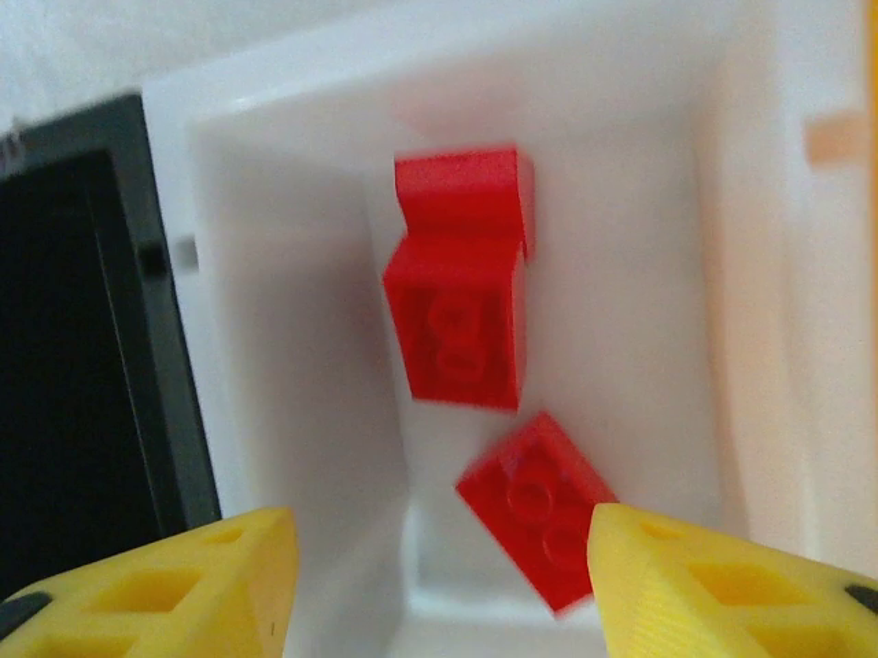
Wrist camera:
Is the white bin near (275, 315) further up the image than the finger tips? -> yes
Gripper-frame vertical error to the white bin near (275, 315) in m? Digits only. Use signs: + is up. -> 0.019
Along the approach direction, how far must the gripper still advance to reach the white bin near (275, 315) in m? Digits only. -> 0.048
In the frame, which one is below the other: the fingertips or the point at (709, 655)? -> the point at (709, 655)
